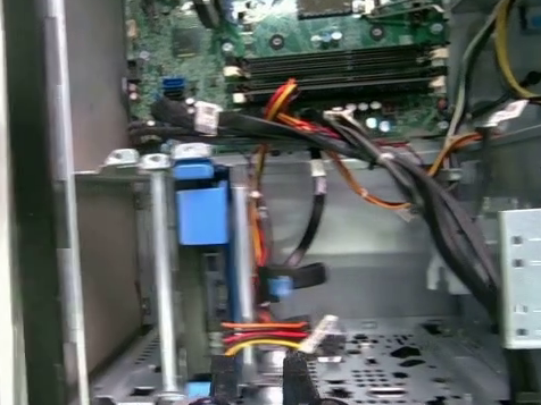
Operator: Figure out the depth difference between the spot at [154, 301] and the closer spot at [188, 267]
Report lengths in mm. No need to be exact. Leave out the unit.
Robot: 149
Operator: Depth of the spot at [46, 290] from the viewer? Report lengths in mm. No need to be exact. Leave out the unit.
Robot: 197
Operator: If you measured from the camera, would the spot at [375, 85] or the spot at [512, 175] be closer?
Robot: spot at [512, 175]
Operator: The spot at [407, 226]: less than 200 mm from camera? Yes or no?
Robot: No
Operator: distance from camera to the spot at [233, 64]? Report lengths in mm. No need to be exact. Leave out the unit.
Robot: 334
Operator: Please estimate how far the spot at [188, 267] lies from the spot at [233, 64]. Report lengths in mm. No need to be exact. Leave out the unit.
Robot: 179
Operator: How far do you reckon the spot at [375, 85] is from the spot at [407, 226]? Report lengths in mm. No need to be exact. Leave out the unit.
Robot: 116
